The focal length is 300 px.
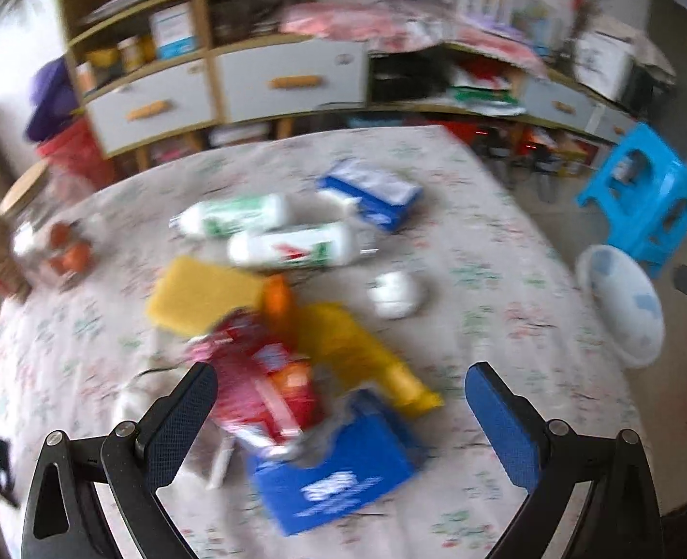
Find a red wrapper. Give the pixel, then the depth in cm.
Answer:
(261, 389), 13.6 cm

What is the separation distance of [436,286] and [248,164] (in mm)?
260

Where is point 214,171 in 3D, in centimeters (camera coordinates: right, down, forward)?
(-15.9, -13.4, 32.6)

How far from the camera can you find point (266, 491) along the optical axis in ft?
0.446

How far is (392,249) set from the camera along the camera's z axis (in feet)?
0.870

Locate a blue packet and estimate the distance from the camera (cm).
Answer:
(338, 481), 13.5 cm

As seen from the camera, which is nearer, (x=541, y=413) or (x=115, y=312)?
(x=541, y=413)

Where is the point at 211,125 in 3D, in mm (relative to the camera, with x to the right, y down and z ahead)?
(-360, -420, 676)

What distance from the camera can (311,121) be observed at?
76.9 cm

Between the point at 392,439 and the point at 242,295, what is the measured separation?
0.138m

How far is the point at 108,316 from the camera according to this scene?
0.212 metres

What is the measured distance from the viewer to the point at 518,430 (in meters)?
0.064

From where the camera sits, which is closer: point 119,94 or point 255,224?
point 255,224

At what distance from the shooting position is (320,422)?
0.138 metres

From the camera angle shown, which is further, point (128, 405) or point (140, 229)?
point (140, 229)

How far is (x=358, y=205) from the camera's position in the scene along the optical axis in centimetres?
27.5

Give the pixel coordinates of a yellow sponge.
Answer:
(198, 292)

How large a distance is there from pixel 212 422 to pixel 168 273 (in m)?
0.117

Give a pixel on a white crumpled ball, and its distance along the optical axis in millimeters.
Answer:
(394, 292), 219 millimeters

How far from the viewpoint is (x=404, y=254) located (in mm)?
263

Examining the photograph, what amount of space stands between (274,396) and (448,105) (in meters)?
0.885

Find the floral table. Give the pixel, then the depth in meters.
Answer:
[488, 224], 0.290 meters

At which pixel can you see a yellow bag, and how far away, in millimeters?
(353, 345), 194 millimeters
